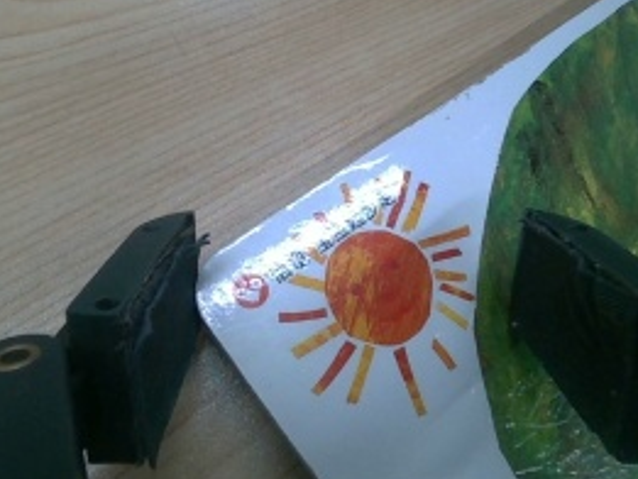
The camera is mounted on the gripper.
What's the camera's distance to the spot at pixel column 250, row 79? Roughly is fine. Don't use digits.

thirteen centimetres

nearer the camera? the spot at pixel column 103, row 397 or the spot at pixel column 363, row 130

the spot at pixel column 103, row 397

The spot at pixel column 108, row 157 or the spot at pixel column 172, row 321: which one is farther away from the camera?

the spot at pixel column 108, row 157

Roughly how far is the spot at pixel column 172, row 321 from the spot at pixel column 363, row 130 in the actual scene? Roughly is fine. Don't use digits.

seven centimetres

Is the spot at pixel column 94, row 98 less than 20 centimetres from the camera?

yes

